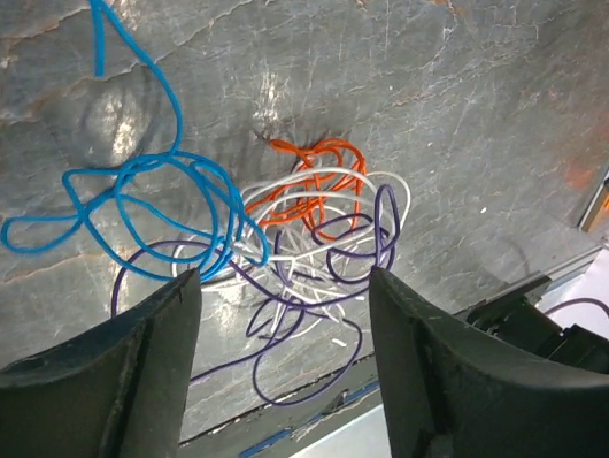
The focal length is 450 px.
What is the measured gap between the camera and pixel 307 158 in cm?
21.1

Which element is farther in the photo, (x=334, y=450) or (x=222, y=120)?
(x=334, y=450)

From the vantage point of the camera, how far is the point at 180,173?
0.178m

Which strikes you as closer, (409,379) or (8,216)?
(409,379)

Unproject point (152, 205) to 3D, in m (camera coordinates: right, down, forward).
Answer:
(-0.061, -0.009, 0.179)

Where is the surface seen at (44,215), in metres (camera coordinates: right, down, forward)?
(-0.091, -0.005, 0.154)

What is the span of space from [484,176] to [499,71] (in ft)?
0.303

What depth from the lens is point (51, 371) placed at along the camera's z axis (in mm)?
67

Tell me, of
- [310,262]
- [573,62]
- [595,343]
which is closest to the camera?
[310,262]

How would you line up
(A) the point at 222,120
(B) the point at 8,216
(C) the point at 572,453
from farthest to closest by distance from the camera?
(A) the point at 222,120 > (B) the point at 8,216 > (C) the point at 572,453

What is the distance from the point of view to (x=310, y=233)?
24.4cm

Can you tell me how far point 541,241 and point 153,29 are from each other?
52.2 cm

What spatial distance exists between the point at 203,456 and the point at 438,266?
0.243m

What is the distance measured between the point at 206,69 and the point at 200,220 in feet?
0.222

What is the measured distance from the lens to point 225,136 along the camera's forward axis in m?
0.180

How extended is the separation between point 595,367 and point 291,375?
0.367 metres

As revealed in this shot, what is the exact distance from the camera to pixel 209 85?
163mm

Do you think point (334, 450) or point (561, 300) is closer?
point (334, 450)

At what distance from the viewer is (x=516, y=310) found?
1.907 ft

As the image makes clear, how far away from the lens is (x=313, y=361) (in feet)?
1.178

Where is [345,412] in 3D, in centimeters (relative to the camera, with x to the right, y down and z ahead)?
(4.1, 18.7, 46.5)

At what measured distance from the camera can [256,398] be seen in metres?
0.337

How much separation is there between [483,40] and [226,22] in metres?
0.157
